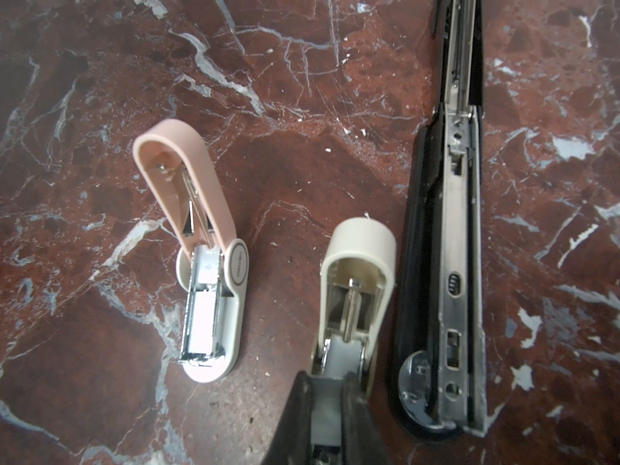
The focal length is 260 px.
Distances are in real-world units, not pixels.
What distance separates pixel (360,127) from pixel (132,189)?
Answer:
15.8 centimetres
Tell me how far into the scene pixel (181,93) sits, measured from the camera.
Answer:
20.5 centimetres
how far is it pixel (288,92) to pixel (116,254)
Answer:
15.1 centimetres
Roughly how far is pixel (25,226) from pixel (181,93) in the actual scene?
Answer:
13.5 centimetres
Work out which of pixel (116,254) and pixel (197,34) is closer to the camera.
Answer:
Pixel (116,254)
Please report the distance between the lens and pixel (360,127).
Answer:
17.1 centimetres
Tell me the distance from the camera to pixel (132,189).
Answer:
18.4 centimetres
